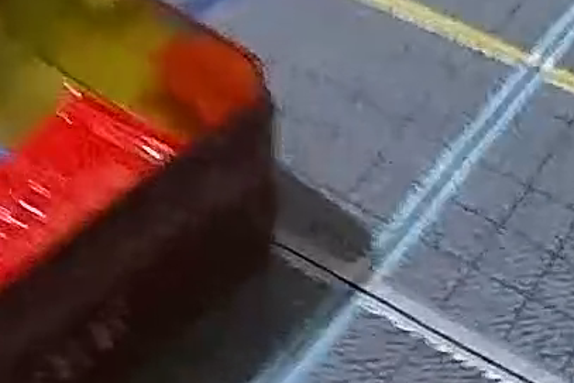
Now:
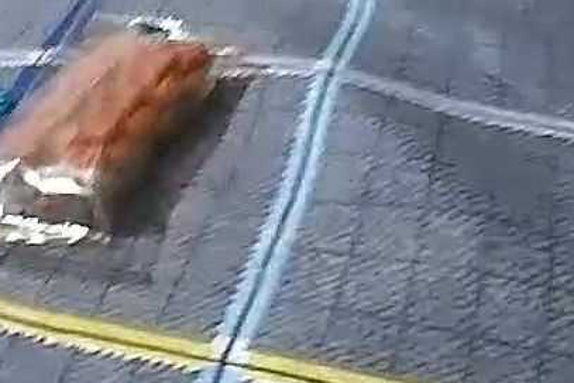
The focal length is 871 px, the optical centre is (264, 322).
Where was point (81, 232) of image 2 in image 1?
out of view
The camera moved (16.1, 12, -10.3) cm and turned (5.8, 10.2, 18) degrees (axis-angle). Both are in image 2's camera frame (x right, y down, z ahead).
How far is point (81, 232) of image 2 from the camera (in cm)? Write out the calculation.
Same point in image 1: out of view, so can't triangulate
Estimated depth ≈ 21.8 cm
